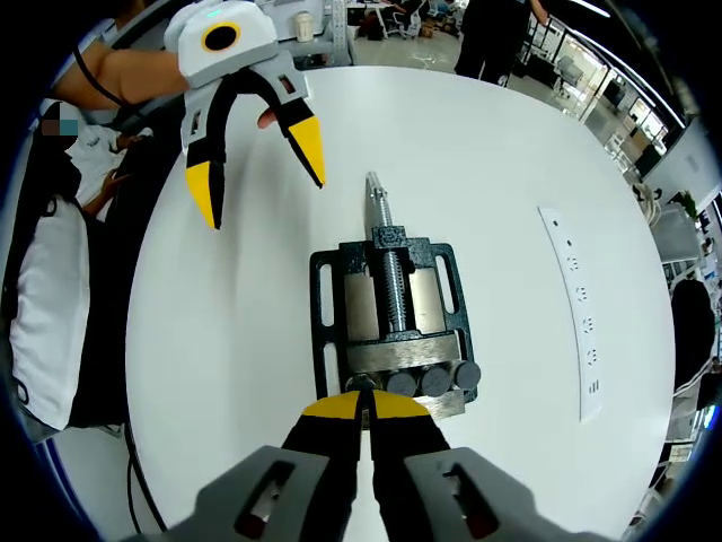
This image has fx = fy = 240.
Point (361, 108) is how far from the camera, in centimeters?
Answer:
31.6 centimeters
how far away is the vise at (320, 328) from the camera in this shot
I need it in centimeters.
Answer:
20.0 centimeters
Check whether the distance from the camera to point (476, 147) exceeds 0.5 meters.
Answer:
No
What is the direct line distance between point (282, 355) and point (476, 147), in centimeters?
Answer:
37.2 centimeters
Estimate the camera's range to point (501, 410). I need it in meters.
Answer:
0.177 meters
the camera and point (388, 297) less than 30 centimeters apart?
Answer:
Yes
